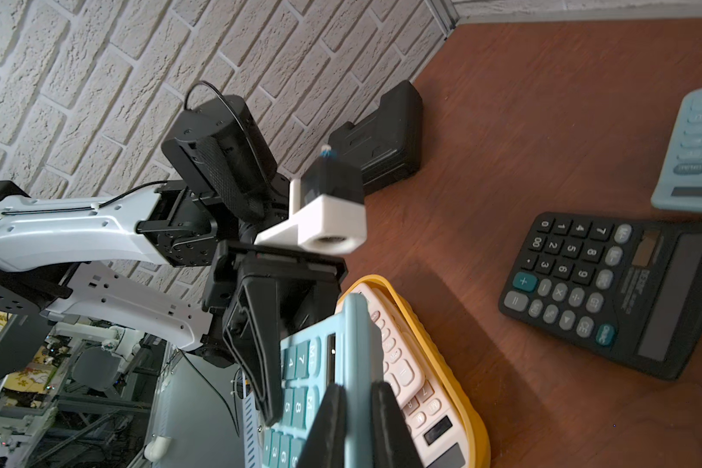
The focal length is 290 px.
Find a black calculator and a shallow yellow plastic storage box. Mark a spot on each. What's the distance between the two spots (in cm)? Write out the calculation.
Black calculator: pixel (614, 282), depth ≈ 24.7 cm
Shallow yellow plastic storage box: pixel (473, 425), depth ≈ 24.6 cm
Difference across the image ≈ 16.5 cm
Depth difference = 24.7 - 24.6 = 0.1 cm
Straight-line distance = sqrt(difference across the image^2 + depth difference^2) = sqrt(16.5^2 + 0.1^2) = 16.5 cm
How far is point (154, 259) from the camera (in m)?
0.32
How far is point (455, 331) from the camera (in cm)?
34.9
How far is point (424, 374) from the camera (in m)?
0.30
